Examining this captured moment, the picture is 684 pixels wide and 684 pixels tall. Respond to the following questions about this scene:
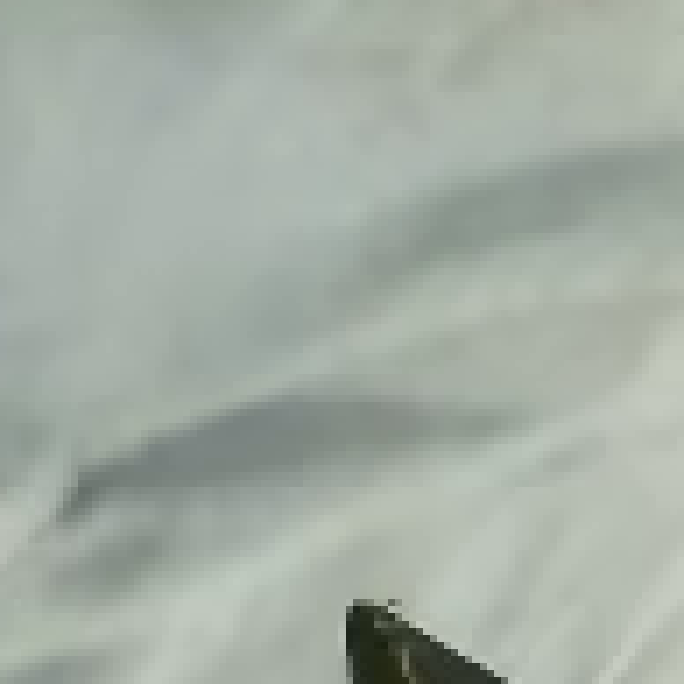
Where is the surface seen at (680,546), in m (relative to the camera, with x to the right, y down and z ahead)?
(0.062, 0.038, 0.322)

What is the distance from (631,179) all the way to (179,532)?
85mm

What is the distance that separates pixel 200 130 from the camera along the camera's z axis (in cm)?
20.9

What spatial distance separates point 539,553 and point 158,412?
0.306 feet

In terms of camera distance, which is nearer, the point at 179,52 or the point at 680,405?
the point at 179,52

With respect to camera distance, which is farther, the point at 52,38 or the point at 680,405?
the point at 680,405

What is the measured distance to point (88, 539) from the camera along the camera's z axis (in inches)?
9.28

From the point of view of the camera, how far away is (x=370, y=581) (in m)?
0.276

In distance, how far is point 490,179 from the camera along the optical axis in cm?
24.2

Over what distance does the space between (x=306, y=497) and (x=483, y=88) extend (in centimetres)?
6.6

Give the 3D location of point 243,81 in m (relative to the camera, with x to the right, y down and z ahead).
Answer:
(-0.012, -0.032, 0.209)

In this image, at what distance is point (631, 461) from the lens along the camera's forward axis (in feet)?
0.979

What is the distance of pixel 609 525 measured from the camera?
305 millimetres

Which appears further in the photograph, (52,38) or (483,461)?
(483,461)

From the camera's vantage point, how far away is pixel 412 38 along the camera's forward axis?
221 millimetres

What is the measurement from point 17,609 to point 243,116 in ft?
0.255

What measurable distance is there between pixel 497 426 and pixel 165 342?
0.225 feet

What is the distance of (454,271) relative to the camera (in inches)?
9.76

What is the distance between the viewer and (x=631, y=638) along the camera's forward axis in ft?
1.080

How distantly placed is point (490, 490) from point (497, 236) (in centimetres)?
5.0

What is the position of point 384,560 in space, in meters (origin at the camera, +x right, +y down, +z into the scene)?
(0.007, 0.035, 0.275)
